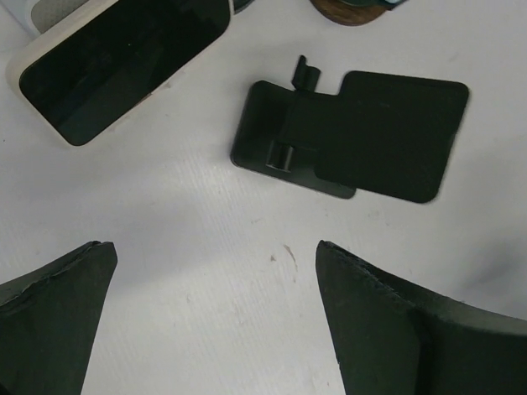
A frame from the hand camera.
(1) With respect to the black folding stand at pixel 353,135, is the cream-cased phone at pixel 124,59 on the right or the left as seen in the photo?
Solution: Left.
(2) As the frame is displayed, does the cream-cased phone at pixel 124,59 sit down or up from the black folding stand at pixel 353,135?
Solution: Up.
